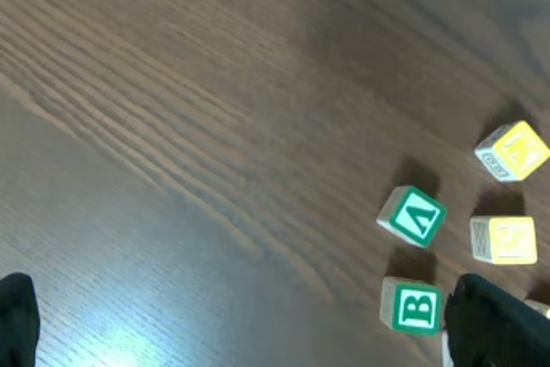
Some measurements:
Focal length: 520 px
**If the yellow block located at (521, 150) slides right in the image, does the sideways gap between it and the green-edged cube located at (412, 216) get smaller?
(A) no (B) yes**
A

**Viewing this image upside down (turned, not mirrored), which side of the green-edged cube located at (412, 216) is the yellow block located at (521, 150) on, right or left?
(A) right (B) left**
B

